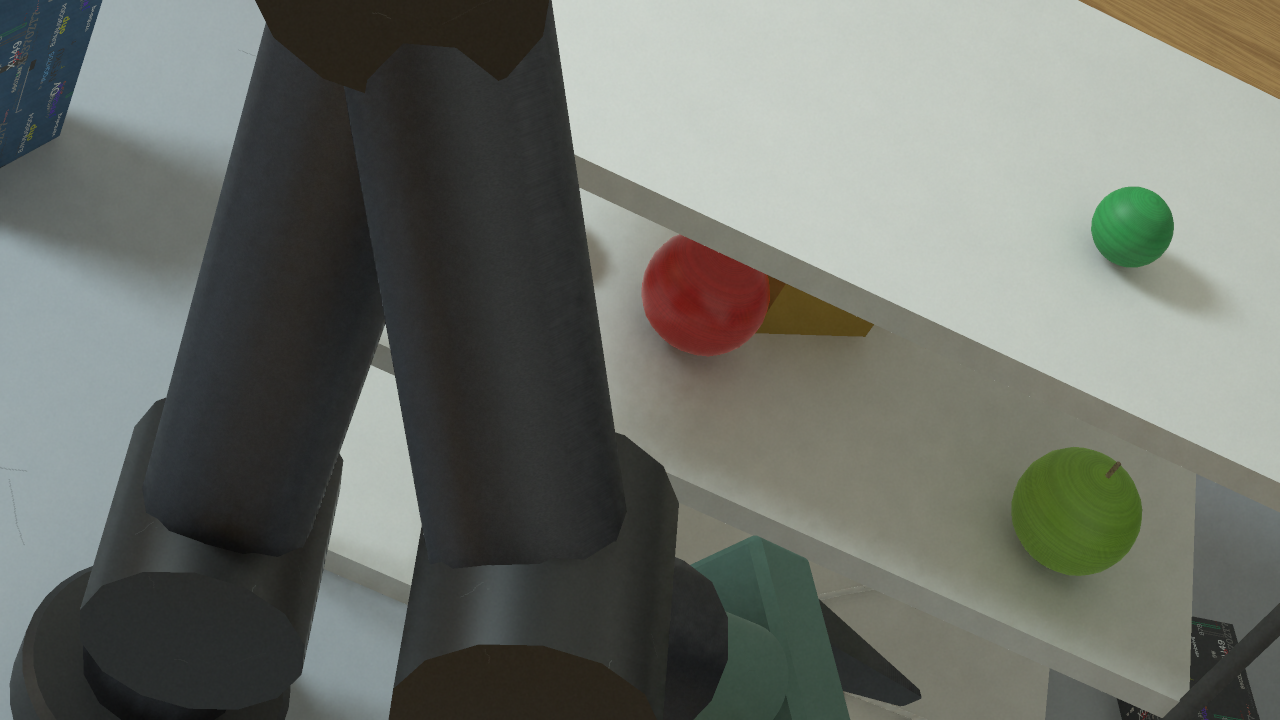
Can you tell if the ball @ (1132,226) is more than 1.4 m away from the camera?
nope

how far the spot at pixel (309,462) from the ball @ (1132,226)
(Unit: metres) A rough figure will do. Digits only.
0.38

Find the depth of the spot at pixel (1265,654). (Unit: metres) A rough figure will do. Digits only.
1.40

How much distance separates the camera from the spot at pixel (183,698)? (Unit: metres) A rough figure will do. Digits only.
0.98

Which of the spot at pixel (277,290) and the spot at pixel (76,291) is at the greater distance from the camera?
spot at pixel (76,291)

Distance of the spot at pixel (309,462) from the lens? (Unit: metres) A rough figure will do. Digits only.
0.90

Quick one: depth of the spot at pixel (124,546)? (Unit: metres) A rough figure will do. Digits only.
0.94

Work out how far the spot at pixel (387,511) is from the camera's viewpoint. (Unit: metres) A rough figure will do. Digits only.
1.18

